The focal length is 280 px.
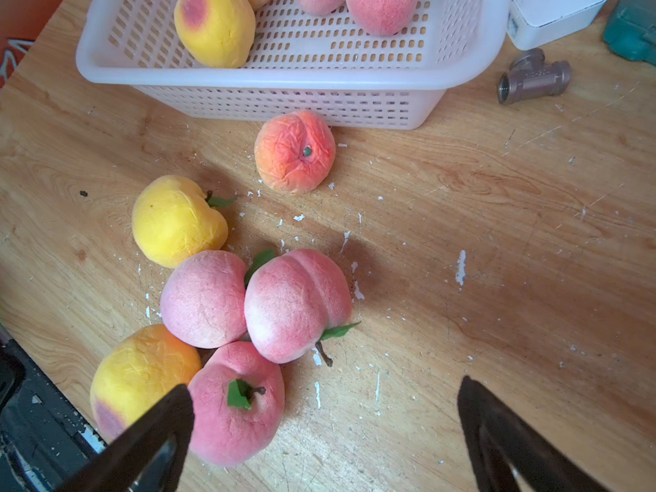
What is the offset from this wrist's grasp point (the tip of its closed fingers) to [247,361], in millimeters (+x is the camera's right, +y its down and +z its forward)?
(-58, 30, 105)

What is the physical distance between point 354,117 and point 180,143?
22.1 centimetres

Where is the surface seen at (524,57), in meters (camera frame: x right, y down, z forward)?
(0.172, -0.154, 0.238)

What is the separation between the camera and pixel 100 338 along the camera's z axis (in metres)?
0.298

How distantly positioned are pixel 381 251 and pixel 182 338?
0.578ft

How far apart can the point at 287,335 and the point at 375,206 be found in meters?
0.142

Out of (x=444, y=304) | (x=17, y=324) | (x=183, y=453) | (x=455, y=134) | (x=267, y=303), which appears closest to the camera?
(x=183, y=453)

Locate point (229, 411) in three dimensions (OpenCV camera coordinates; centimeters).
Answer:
(-6.4, 10.1, 18.1)

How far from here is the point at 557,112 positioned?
24.5 cm

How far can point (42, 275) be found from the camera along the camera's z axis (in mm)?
335

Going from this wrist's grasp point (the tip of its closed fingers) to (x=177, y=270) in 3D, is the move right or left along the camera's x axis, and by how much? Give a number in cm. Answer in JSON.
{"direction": "left", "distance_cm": 11.8}

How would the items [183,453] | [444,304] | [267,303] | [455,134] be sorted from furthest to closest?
[455,134]
[444,304]
[267,303]
[183,453]

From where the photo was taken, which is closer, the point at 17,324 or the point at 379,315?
the point at 379,315

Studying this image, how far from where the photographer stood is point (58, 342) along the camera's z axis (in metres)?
0.309

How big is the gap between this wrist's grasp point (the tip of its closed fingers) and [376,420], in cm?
15.7

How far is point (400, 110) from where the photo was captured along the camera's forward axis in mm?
223

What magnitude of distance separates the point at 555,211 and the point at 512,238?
0.131ft

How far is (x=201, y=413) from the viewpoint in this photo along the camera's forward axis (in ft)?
0.596

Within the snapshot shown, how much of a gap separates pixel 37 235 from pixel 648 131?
2.154ft

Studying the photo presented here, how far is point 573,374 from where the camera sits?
20.3 cm

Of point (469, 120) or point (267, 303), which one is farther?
point (469, 120)

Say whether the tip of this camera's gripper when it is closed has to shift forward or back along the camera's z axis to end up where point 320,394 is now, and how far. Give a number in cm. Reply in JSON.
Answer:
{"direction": "forward", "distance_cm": 14.1}

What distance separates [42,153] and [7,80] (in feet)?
0.617

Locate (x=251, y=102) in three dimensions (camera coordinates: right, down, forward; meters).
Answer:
(-0.072, -0.126, 0.256)

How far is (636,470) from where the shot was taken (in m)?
0.186

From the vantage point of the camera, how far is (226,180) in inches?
12.11

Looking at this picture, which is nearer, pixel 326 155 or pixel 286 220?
pixel 326 155
